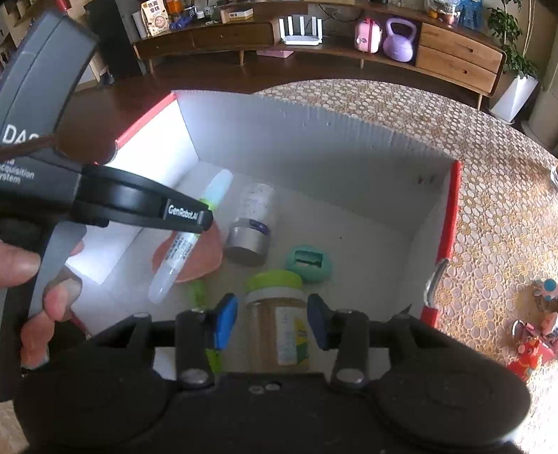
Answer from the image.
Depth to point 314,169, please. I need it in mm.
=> About 244 millimeters.
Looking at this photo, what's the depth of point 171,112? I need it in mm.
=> I'd say 250 millimeters.
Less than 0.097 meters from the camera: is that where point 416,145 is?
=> Nope
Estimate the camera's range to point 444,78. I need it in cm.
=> About 111.4 centimeters.
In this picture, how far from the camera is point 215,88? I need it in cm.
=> It's about 142.0 centimeters away.
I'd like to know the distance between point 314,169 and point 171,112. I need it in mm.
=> approx 165 millimeters
